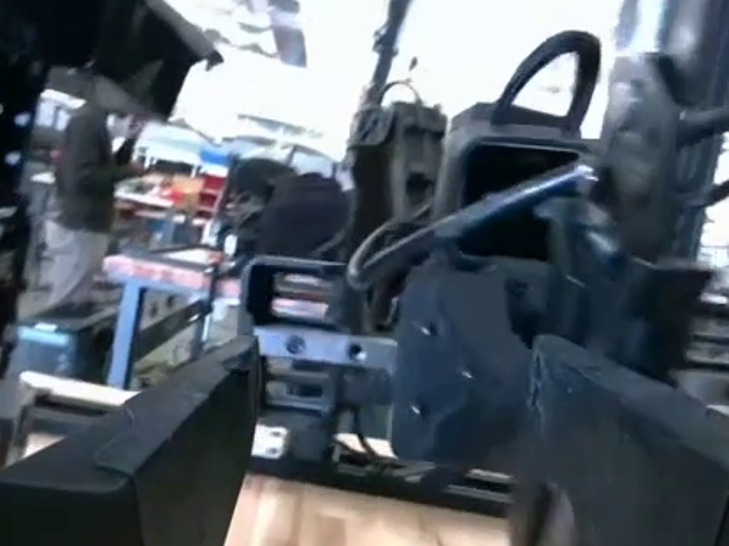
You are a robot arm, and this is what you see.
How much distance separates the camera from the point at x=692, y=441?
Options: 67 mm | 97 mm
67 mm
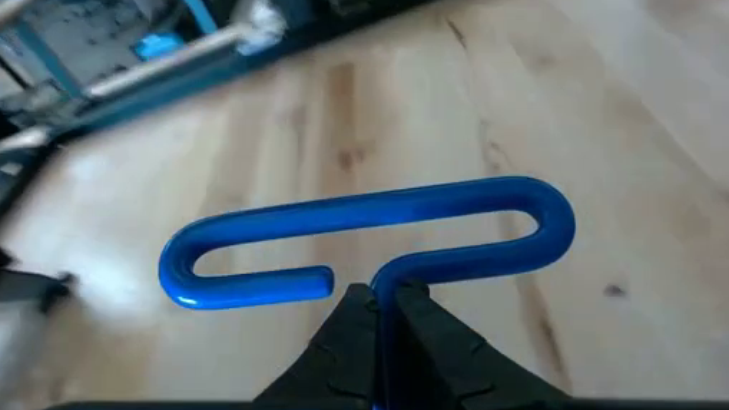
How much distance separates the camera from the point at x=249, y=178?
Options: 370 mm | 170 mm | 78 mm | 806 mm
370 mm
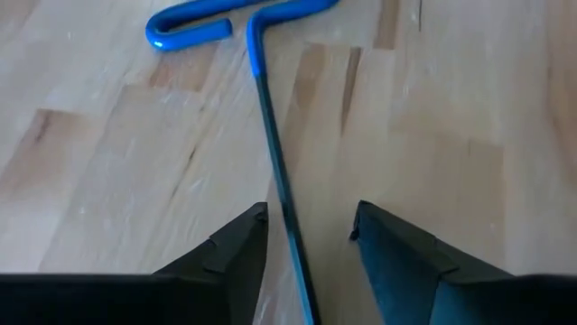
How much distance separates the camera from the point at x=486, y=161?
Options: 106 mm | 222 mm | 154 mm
106 mm
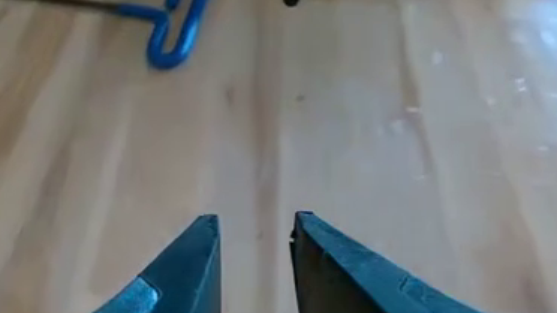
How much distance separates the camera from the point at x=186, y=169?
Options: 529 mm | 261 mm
261 mm
